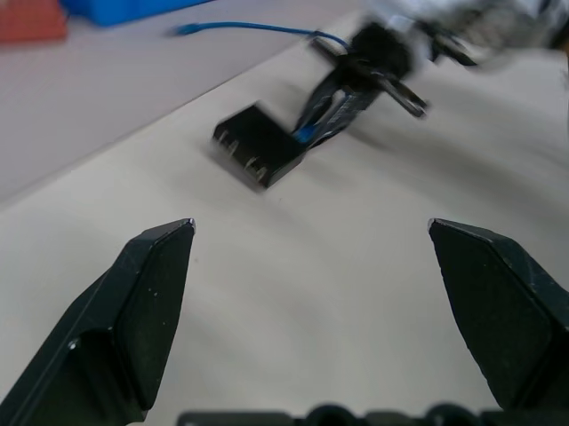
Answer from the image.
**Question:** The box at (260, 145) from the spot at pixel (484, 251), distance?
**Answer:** Approximately 19.9 centimetres.

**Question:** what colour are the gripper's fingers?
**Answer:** The gripper's fingers are black.

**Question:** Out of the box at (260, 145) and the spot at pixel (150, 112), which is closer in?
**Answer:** The box at (260, 145) is closest.

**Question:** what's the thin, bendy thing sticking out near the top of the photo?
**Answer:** a thin cable or wire

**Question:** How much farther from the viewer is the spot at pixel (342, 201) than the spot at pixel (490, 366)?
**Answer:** 19.7 centimetres more distance.

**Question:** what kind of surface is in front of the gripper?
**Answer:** It's a plain, smooth white surface, like a tabletop.

